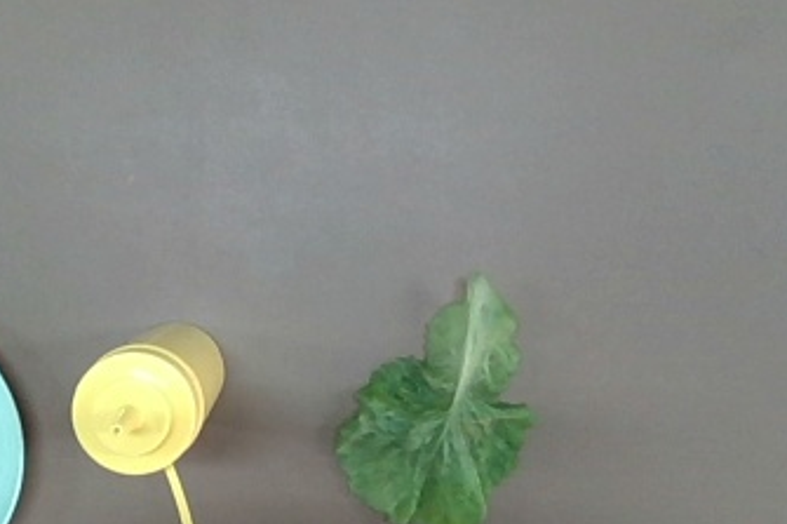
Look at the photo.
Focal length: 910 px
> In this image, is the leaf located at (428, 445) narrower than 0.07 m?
No
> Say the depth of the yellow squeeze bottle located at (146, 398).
Roughly 0.44 m
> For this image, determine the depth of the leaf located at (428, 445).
Roughly 0.59 m
